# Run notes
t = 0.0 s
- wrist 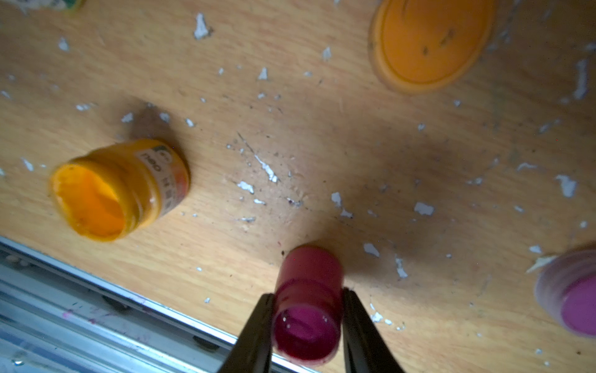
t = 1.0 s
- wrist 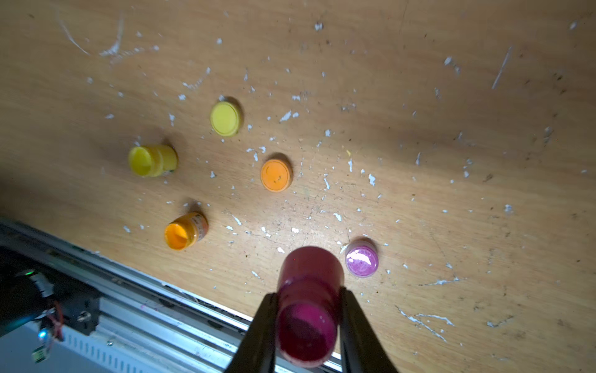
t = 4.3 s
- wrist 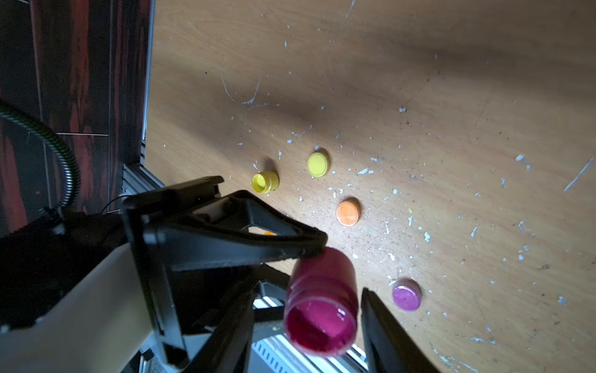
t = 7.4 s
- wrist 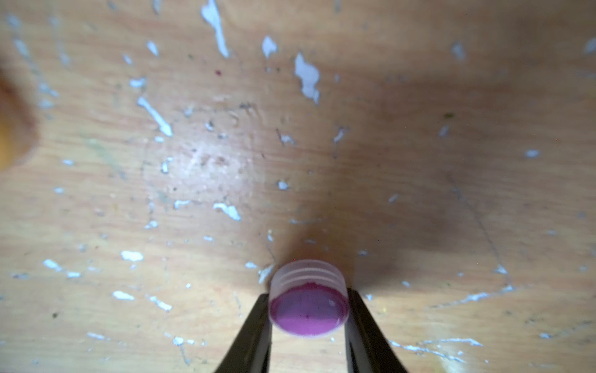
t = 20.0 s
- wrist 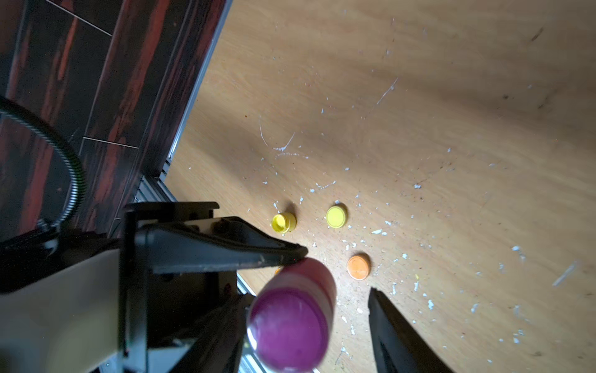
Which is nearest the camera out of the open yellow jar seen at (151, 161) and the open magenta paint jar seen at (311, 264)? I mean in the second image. the open magenta paint jar
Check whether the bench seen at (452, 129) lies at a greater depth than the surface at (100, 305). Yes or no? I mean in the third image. yes
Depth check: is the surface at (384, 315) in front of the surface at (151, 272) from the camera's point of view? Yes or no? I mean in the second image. yes
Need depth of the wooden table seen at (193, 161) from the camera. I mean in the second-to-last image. about 2.6 inches
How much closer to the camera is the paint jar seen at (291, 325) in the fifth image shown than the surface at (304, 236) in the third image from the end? 1.2 inches
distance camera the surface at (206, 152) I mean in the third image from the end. about 16.8 inches
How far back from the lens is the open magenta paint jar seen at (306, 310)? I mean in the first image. about 3.2 inches
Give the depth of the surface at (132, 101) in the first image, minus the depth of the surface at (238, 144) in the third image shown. -11.2 inches
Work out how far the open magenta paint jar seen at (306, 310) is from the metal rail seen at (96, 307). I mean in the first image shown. about 7.5 inches
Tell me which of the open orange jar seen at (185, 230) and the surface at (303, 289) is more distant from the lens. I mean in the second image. the open orange jar seen at (185, 230)
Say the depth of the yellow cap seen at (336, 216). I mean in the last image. about 12.9 inches
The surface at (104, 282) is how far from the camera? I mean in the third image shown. about 4.0 inches
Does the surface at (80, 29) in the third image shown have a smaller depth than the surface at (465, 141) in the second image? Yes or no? no
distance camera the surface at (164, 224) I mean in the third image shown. about 4.1 inches
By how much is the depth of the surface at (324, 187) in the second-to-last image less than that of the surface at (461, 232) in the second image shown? 4.9 inches
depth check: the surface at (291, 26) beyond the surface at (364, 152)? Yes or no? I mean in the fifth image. yes
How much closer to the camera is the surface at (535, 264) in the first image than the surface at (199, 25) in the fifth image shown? 18.7 inches
